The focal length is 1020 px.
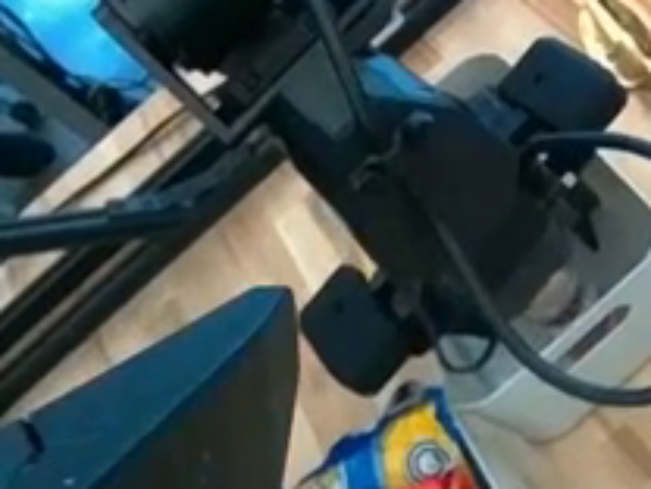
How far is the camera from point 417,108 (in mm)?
340

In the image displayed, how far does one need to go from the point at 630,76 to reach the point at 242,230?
0.309 metres

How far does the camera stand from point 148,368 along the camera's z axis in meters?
0.089

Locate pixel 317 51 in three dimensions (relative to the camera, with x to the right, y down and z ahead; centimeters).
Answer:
(-0.1, -6.8, 36.2)

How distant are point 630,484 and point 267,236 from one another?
337mm

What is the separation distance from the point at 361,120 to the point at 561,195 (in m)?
0.100

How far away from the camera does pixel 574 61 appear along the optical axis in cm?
45.0

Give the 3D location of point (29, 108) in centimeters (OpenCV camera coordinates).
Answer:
(-56.9, -27.5, 214.4)

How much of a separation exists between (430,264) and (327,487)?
16.2cm

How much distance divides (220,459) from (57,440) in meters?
0.016

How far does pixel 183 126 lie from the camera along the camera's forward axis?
0.866 metres

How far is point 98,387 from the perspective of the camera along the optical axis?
0.086 meters

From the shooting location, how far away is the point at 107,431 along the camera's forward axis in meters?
0.078

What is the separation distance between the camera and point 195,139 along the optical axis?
2.714 ft

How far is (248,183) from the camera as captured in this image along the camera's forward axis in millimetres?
782

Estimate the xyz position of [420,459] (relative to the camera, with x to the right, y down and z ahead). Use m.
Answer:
(0.045, 0.097, 0.471)

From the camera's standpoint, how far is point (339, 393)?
0.640 m
